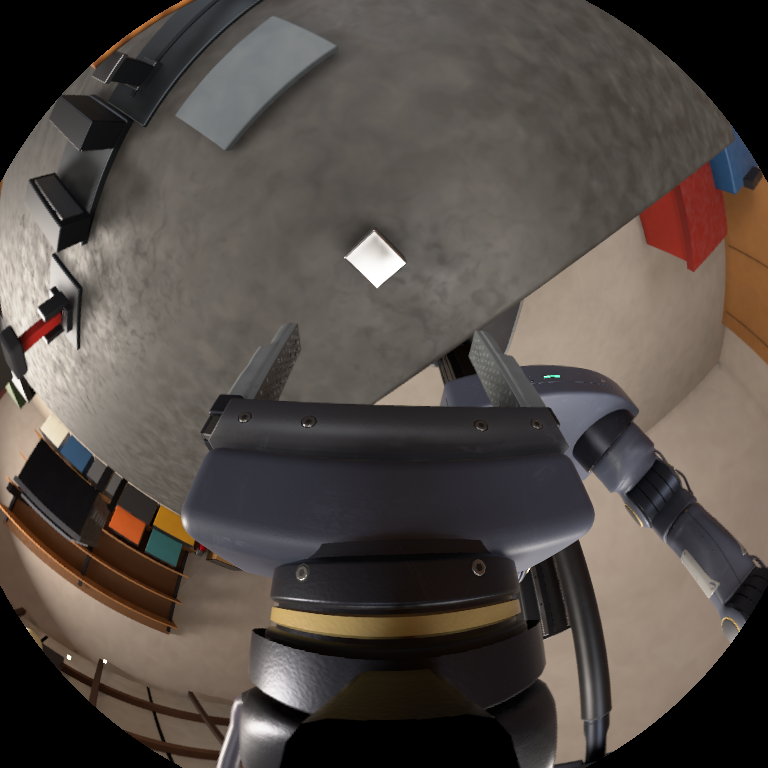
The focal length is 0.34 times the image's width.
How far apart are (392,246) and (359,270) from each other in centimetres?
4.3

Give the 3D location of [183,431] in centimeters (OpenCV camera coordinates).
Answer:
(-47.4, 11.2, 48.5)

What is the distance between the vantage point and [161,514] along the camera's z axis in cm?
306.7

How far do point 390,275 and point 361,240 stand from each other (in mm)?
49

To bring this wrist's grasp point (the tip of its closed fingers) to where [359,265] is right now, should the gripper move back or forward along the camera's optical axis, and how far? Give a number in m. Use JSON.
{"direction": "forward", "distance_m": 0.093}

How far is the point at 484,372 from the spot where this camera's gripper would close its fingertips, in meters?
0.063

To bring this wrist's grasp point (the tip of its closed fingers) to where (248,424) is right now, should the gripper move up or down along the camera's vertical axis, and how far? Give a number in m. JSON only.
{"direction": "down", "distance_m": 0.040}

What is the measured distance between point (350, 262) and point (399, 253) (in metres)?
0.052

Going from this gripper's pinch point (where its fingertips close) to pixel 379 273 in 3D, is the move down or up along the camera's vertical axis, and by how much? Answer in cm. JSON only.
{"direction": "up", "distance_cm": 8.9}

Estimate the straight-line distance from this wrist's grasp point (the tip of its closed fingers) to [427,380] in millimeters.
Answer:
1330

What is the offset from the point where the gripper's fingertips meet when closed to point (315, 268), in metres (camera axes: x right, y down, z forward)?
(-0.085, -0.112, 0.128)

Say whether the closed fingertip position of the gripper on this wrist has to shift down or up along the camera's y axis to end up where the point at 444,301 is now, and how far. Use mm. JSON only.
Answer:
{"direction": "up", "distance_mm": 78}

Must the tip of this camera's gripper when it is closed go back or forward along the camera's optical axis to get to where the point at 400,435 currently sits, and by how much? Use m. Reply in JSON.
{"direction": "back", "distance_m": 0.092}

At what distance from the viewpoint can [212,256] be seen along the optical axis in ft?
0.873

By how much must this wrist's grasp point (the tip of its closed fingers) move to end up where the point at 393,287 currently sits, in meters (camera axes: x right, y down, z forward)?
(0.010, -0.091, 0.146)

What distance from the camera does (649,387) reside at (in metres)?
1.532

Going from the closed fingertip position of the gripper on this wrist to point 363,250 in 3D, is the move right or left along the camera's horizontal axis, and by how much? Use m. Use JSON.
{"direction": "left", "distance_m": 0.023}

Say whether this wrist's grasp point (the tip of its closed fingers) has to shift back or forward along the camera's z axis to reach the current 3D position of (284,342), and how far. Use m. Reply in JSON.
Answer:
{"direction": "back", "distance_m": 0.028}

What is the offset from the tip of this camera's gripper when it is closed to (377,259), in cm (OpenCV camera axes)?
(-0.9, -10.1, 9.0)

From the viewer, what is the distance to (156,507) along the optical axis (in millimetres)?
3351
